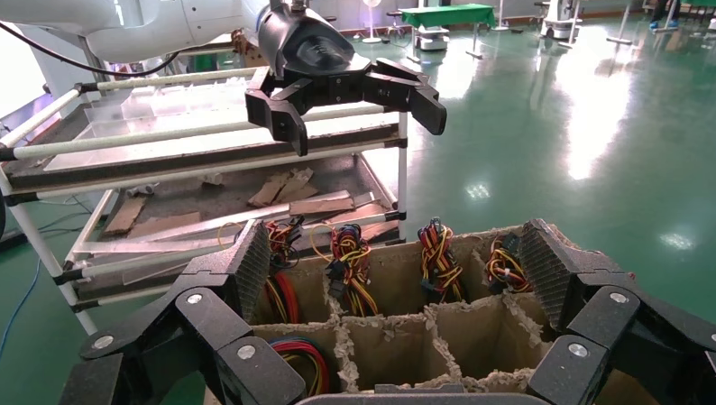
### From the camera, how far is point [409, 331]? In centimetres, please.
40.2

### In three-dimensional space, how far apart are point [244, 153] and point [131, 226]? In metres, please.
0.670

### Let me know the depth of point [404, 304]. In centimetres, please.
48.9

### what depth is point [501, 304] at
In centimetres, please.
42.0

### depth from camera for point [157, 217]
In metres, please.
1.492

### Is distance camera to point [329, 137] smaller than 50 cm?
Nope.

